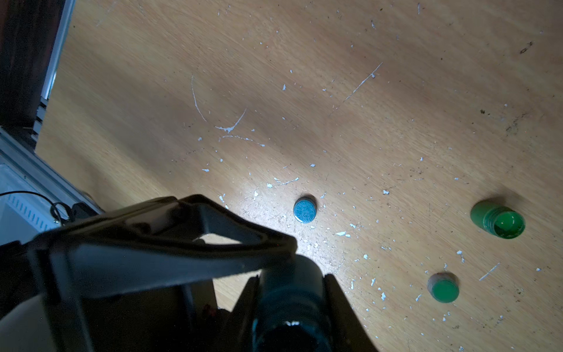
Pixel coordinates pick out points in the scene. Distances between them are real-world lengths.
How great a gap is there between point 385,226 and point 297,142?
16.2 cm

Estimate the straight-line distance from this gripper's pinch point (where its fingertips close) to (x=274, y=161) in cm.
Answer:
20.4

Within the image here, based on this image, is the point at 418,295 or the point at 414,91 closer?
the point at 414,91

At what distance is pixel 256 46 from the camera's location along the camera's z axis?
0.269 metres

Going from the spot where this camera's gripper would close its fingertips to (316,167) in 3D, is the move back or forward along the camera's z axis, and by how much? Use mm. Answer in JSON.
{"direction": "forward", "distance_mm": 182}

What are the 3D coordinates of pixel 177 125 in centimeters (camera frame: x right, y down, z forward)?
(-16.9, -7.2, 30.9)

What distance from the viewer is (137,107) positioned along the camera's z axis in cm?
31.8

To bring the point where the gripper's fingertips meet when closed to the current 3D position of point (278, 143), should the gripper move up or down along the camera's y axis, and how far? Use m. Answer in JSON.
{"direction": "up", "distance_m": 0.092}

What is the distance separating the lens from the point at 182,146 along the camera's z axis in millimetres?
312

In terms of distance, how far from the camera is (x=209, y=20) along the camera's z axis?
0.276 meters

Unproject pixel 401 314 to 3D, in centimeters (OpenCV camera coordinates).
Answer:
(16.8, 18.8, 28.4)

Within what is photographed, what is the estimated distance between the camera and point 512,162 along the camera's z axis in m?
0.232

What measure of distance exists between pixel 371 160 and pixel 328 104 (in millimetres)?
89

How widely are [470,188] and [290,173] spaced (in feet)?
0.742

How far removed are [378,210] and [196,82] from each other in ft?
1.025

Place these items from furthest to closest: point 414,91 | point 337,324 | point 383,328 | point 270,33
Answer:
point 383,328
point 270,33
point 414,91
point 337,324

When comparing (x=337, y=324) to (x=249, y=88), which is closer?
(x=337, y=324)

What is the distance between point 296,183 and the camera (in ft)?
0.935

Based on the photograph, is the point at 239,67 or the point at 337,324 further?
the point at 239,67

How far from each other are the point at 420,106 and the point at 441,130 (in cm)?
3.8

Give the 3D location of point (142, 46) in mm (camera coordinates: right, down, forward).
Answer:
(-218, -183, 301)

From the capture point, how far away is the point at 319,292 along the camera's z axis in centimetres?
7.7

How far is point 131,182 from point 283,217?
0.894 ft

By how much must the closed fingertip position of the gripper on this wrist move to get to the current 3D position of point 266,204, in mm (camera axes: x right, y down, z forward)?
(-28, -8, 203)

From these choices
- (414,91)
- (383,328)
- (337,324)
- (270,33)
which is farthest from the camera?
(383,328)

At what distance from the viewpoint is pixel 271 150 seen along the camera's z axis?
0.285m

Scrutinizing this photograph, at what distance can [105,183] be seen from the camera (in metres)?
0.352
